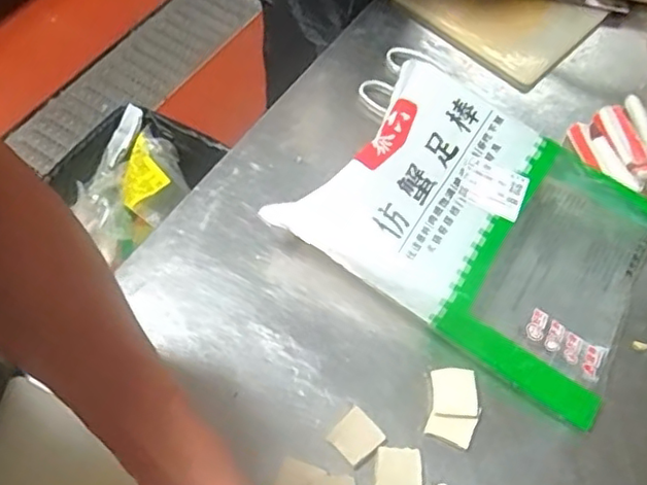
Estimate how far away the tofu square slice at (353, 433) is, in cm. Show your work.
Edges: (339, 420), (373, 454)
True size ≈ 4.4 cm
Size in pixels = √((373 − 339)² + (454 − 420)²) = 48 px
Focal length ≈ 640 px
Distance from the camera = focal length × true size ÷ size in pixels = 640 × 4.4 ÷ 48 = 58.7 cm
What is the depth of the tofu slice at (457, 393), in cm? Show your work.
Edges: (455, 368), (455, 417)
True size ≈ 4.8 cm
Size in pixels = 417 − 368 = 49 px
Distance from the camera = focal length × true size ÷ size in pixels = 640 × 4.8 ÷ 49 = 62.7 cm
